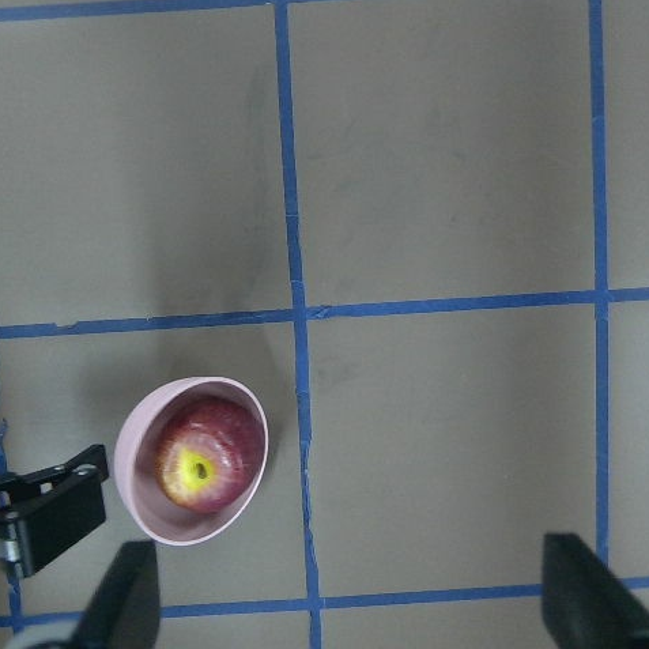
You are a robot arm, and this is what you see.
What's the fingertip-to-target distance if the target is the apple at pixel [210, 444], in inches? 12.5
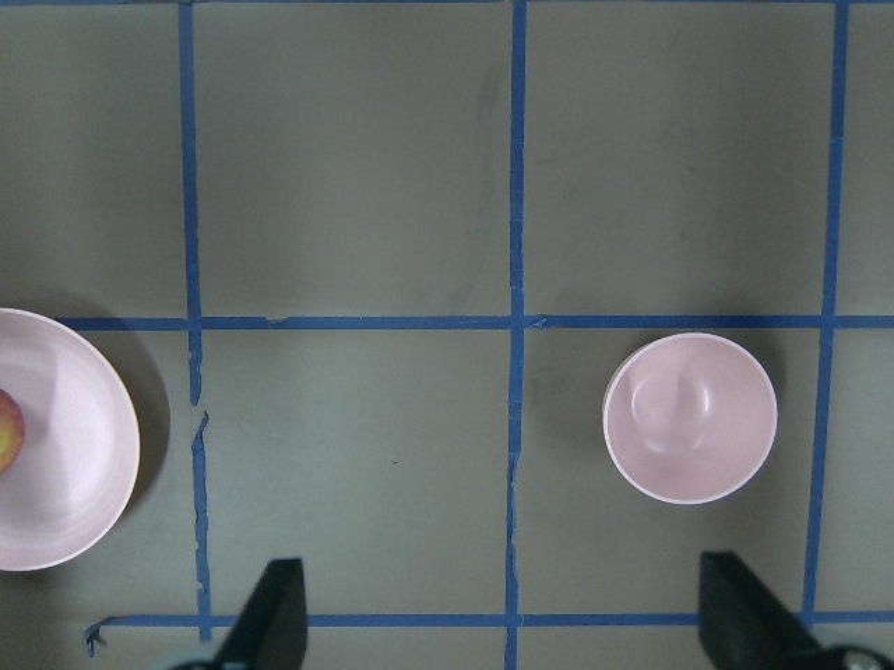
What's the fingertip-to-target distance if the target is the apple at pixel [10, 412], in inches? 17.5
